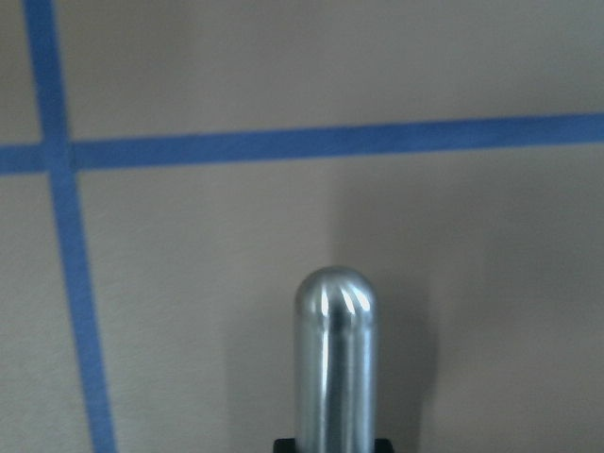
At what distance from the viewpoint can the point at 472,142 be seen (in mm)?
148

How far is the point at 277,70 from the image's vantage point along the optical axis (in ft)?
0.47

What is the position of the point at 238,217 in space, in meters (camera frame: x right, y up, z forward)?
(-0.022, 0.004, 0.154)

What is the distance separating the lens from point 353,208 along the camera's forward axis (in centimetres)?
15.3

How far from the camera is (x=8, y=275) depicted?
15.9 cm

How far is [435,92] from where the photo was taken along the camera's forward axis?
14.4cm

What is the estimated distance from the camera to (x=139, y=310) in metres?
0.16

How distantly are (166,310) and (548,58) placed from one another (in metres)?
0.16

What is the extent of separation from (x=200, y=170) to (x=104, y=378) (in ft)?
0.30

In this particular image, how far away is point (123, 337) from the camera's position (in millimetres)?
165

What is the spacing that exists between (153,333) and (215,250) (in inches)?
1.60

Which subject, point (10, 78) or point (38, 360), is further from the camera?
point (38, 360)

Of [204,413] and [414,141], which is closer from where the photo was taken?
[414,141]

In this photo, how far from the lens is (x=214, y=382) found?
16.8cm

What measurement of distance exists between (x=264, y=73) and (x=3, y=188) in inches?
3.88

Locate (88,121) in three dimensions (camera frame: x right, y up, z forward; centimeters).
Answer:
(-7.1, 3.6, 14.6)

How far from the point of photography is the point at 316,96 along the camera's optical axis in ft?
0.47

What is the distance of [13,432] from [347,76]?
0.616 feet

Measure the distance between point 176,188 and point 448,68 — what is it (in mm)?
98

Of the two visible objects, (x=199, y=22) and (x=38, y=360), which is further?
(x=38, y=360)

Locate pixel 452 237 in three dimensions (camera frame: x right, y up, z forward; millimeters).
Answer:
(53, -3, 156)
